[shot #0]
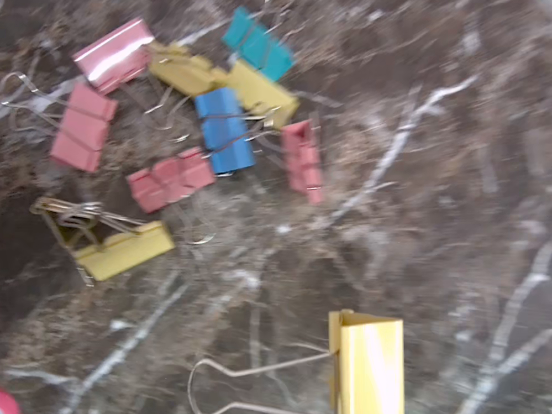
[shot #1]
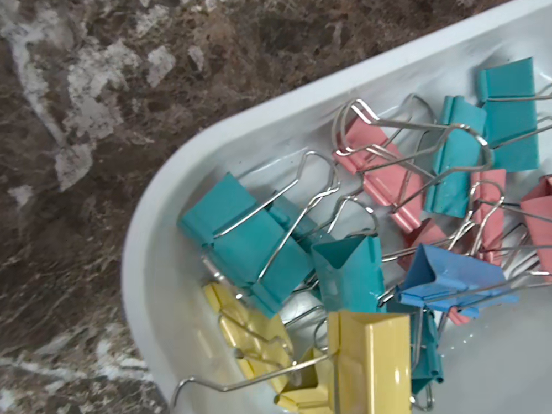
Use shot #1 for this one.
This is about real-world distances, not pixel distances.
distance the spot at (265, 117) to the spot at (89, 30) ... 0.095 meters
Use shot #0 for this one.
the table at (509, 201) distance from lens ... 0.301 meters
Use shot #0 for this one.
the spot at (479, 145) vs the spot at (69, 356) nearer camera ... the spot at (69, 356)
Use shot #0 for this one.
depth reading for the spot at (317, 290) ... 0.272 meters
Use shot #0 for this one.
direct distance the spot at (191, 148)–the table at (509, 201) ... 0.268 meters
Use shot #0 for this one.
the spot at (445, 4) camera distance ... 0.345 meters
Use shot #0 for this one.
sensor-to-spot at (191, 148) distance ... 0.291 meters
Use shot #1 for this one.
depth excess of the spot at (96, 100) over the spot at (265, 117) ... 0.057 meters
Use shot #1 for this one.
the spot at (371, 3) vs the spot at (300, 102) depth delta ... 0.066 meters
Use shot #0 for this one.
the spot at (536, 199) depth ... 0.304 meters
